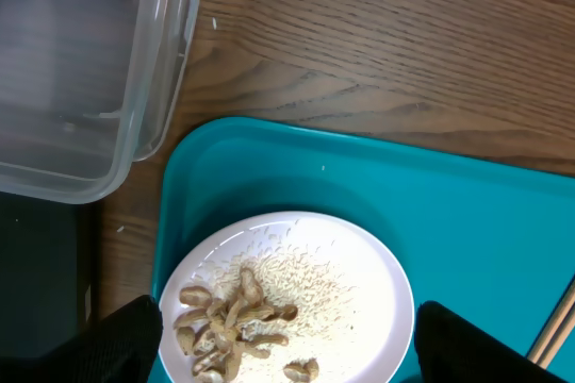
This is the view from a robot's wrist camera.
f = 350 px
Robot self-check: advance 30 centimetres in gripper direction; still short of the plate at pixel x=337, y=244? Write 1 for yes and 0 for no.
0
Report fingertip-to-teal tray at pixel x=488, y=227 range.
My estimate: 22.9 centimetres.
Where's the plate relative to the claw, left or right?
Confirmed: right.
